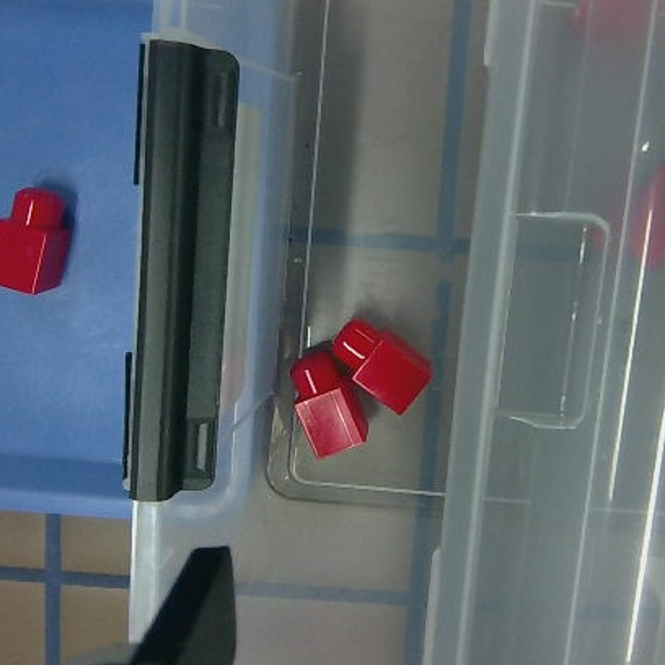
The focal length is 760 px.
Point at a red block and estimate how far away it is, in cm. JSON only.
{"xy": [390, 370], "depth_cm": 43.3}
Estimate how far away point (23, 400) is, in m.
0.474
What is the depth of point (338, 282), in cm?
46.2
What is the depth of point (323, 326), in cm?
46.6
